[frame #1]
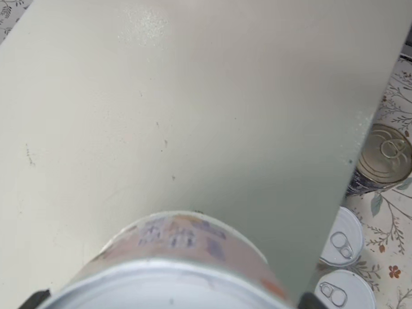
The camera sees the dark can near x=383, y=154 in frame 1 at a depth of 41 centimeters.
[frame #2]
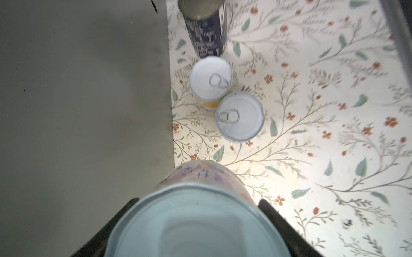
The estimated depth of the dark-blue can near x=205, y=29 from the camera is 24 centimeters.
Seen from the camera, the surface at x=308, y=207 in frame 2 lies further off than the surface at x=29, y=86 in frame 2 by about 15 centimeters.
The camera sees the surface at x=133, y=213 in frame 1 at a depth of 15 centimeters.
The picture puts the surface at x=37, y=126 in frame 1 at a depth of 16 centimeters.
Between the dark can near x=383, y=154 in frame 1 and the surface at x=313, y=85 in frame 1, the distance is 30 centimeters.
